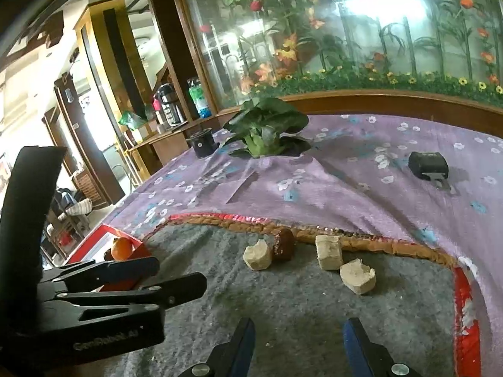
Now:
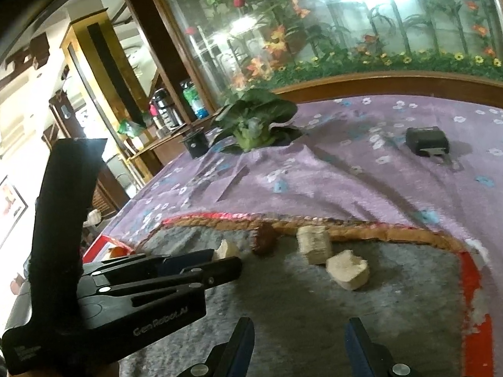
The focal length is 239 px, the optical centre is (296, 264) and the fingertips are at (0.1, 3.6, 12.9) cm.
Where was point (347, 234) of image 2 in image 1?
[357, 245]
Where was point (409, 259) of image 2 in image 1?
[411, 270]
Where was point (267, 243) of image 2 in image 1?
[284, 247]
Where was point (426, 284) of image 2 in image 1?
[424, 292]
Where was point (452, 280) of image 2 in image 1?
[447, 290]
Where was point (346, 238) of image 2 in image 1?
[356, 248]
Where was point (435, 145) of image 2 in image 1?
[436, 170]
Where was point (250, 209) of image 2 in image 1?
[264, 214]
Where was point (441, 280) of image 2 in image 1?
[438, 290]
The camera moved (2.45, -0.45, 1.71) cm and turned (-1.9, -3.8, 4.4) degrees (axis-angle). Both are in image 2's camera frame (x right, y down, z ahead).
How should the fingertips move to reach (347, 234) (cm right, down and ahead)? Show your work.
Same point in image 1: (357, 245)
Lens distortion: small
Without the rotation = (357, 245) rotated by (1.9, 3.8, -4.4) degrees = (372, 231)
Parallax in x = 372 - 347 = 25 px
Pixels from centre = 372 - 296 = 76 px
Depth = (focal length * move right - pixels from centre * move ahead) / parallax = (239 * 2.45 - 76 * 1.71) / 25 = (585.55 - 129.96) / 25 = 455.59 / 25 = 18.2 cm
Right of the camera = (x - centre x) * depth / focal length = (347 - 296) * 18.2 / 239 = 3.9 cm
Down from the camera = (y - centre y) * depth / focal length = (234 - 264) * 18.2 / 239 = -2.3 cm
Offset = (right, down, depth) - fingertips = (3.9, -2.3, 18.2) - (0.1, 3.6, 12.9) = (3.8, -5.9, 5.3) cm
Between the fingers? no
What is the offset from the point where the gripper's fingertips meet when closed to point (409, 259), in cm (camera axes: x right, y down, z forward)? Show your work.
Same point in image 1: (411, 270)
Lens distortion: too large to triangulate
Depth ≈ 14.5 cm
Right of the camera ≈ 7.5 cm
Down from the camera ≈ -0.3 cm
Offset = (right, down, depth) - fingertips = (7.5, -0.3, 14.5) - (0.1, 3.6, 12.9) = (7.4, -3.9, 1.6) cm
Between the fingers? no
